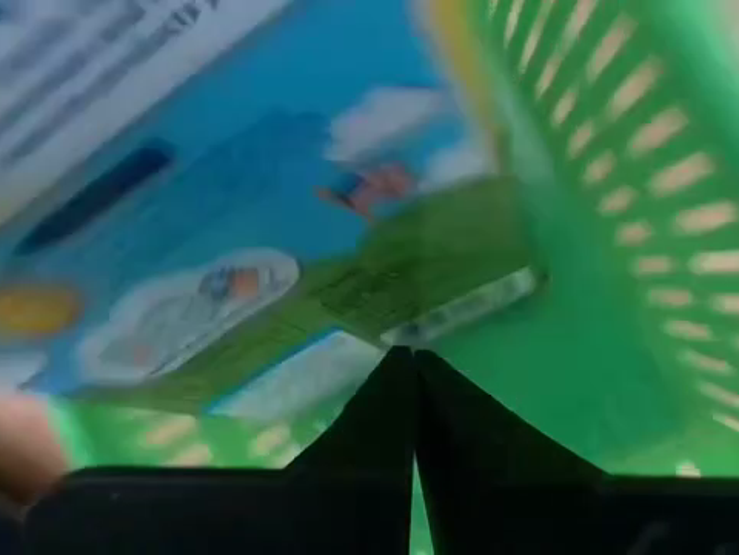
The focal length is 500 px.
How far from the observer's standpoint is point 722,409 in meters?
0.114

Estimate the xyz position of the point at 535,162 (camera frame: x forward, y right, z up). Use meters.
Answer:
(0.116, 0.038, 0.026)

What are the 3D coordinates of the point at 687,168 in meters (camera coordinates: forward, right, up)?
(0.108, 0.068, 0.023)

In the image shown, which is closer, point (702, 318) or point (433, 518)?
point (433, 518)

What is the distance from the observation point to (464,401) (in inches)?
3.11

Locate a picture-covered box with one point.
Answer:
(170, 232)

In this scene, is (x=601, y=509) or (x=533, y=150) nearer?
(x=601, y=509)

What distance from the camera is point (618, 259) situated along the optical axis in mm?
116

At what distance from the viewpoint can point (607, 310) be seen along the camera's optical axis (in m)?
0.118

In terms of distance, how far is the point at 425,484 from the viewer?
8.8 cm

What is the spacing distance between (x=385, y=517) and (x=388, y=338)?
0.308ft

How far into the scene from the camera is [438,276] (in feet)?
0.400

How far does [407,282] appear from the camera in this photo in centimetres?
12.2

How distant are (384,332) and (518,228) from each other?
42 millimetres

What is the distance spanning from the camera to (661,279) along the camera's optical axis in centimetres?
11.4

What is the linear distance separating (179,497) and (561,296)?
0.105m

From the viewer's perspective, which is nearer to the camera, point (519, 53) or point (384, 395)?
point (384, 395)

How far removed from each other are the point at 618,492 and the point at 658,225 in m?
0.094
